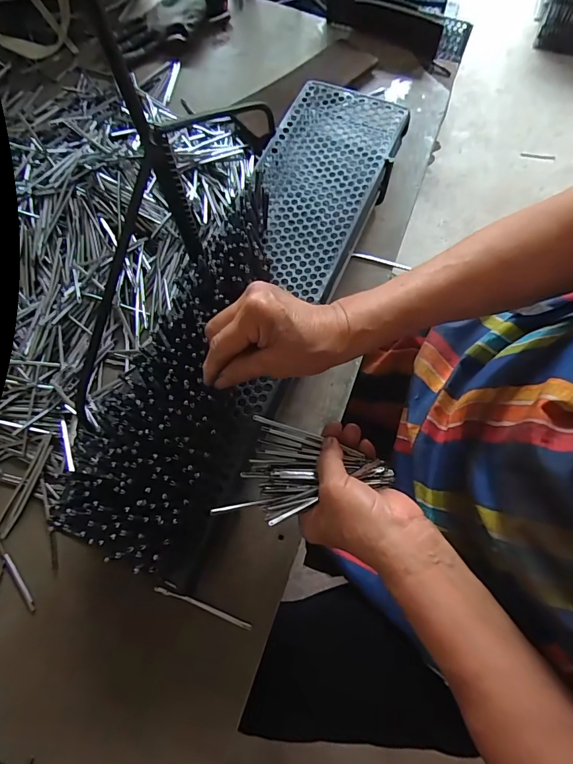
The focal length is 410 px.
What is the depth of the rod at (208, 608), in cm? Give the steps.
Edge pixels: (155, 586), (251, 628)
Actual size ~ 10.6 cm
Size in the image = sqrt((251 - 155)**2 + (628 - 586)**2) = 105 px
Distance from the camera = focal length * actual size / size in the image = 410 * 10.6 / 105 = 41.4 cm
